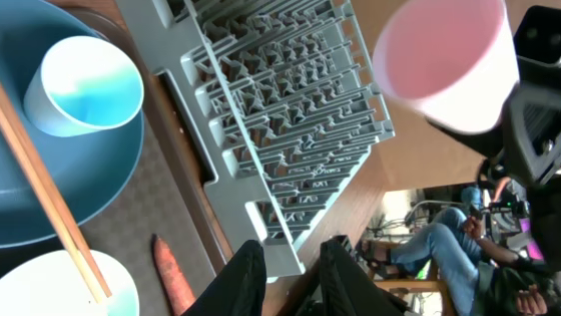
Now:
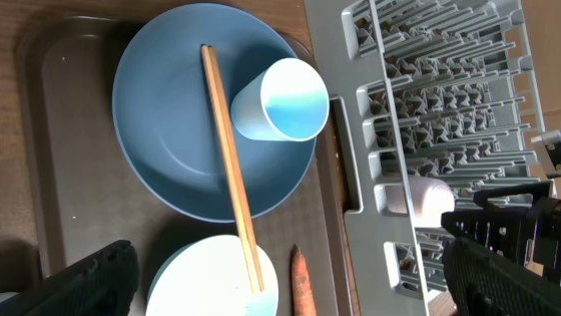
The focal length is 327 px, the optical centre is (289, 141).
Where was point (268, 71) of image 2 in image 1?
[47, 56]
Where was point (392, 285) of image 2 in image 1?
[261, 239]
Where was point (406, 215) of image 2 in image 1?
[256, 172]
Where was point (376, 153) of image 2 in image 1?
[216, 121]
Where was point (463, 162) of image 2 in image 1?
[312, 108]
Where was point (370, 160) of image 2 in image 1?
[211, 128]
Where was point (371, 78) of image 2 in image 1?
[191, 45]
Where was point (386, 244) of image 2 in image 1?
[247, 204]
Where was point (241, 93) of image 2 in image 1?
[31, 85]
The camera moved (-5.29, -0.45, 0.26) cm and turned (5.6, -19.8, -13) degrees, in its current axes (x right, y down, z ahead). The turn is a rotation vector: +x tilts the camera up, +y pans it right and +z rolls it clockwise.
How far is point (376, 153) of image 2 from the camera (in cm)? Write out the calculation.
In image 1: (216, 121)
Lens distortion: small
Corrected for the turn = (216, 121) rotated by (-5.6, 19.8, 13) degrees = (332, 150)
Shift in x = 332 - 376 = -44 px
Pixels from centre = 332 - 289 = 43 px
Depth = (focal length × move right - pixels from centre × move ahead) / shift = (327 × (-5.29) - 43 × 0.26) / (-44) = (-1729.83 - 11.18) / (-44) = -1741.01 / (-44) = 39.6 cm
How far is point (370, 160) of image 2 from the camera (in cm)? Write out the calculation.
In image 1: (211, 128)
Lens distortion: small
Corrected for the turn = (211, 128) rotated by (-5.6, 19.8, 13) degrees = (326, 156)
Shift in x = 326 - 370 = -44 px
Pixels from centre = 326 - 289 = 37 px
Depth = (focal length × move right - pixels from centre × move ahead) / shift = (327 × (-5.29) - 37 × 0.26) / (-44) = (-1729.83 - 9.62) / (-44) = -1739.45 / (-44) = 39.5 cm
